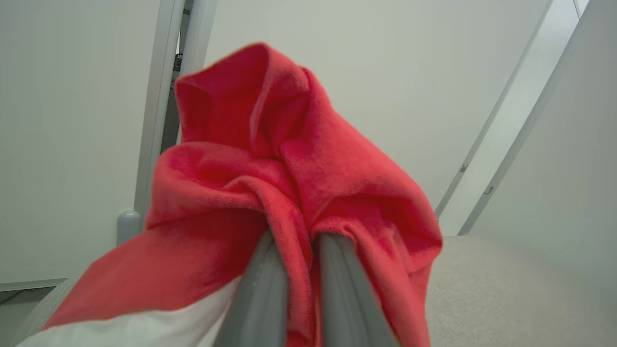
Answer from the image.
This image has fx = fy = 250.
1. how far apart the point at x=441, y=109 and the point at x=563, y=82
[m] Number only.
0.384
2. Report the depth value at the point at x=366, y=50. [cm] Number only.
56.8
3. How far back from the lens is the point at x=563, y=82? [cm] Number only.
73.5
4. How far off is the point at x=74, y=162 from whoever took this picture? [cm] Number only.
38.7
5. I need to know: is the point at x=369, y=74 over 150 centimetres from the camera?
No.
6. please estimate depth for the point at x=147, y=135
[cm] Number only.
42.7
